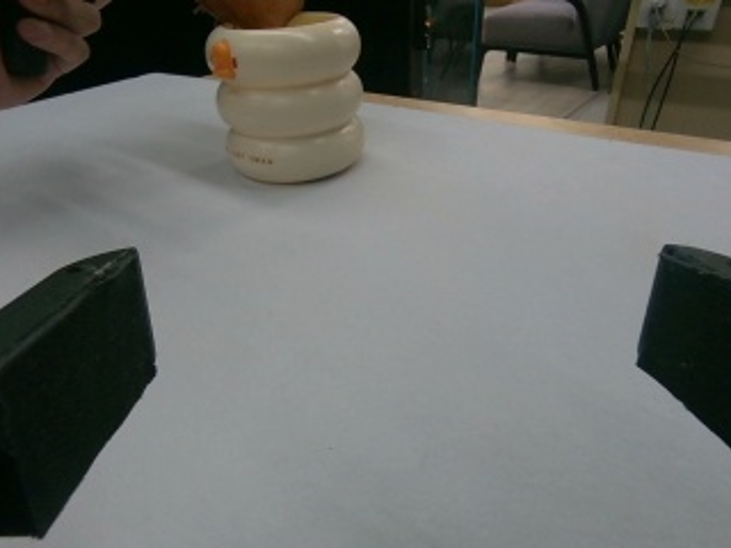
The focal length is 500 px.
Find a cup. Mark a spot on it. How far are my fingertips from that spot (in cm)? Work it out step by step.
Where the fingertips would meet: pixel (399, 302), depth ≈ 11.2 cm
Cup: pixel (291, 97), depth ≈ 31.6 cm
Ahead = object depth - fingertip depth = 31.6 - 11.2 = 20.4 cm
Right of the fingertips ≈ -5.3 cm
Down from the fingertips ≈ -11.9 cm
Straight-line distance = √(ahead² + right² + down²) = √(20.4² + (-5.3)² + (-11.9)²) = 24.2 cm
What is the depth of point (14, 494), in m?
0.060
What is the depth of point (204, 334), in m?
0.221
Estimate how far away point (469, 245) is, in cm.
27.2
